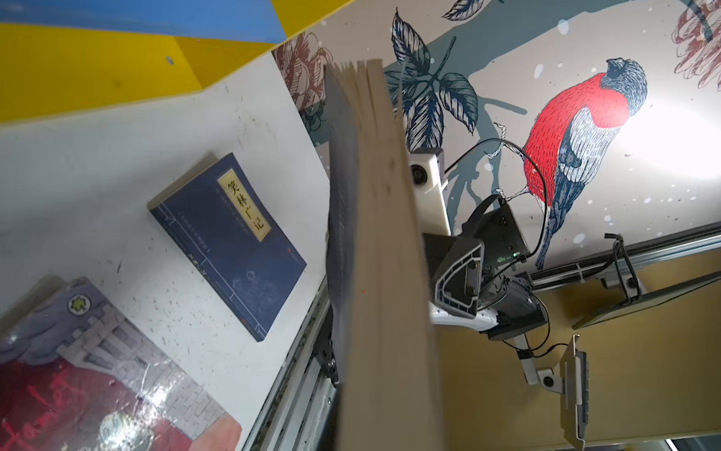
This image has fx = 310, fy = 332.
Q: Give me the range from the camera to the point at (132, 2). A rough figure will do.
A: From where the picture was taken, the point at (132, 2) is about 17 cm away.
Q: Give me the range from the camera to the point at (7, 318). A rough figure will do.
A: From where the picture was taken, the point at (7, 318) is about 20 cm away.
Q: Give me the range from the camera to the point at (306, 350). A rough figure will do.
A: From where the picture was taken, the point at (306, 350) is about 47 cm away.
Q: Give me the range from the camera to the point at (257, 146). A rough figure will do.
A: From where the picture was taken, the point at (257, 146) is about 51 cm away.
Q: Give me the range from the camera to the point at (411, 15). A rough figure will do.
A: From where the picture was taken, the point at (411, 15) is about 62 cm away.
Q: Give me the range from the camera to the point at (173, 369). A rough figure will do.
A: From where the picture was taken, the point at (173, 369) is about 27 cm away.
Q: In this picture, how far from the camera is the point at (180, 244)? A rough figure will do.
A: The point at (180, 244) has a depth from the camera of 32 cm.
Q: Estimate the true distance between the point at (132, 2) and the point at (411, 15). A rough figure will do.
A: The point at (411, 15) lies at a distance from the point at (132, 2) of about 57 cm.
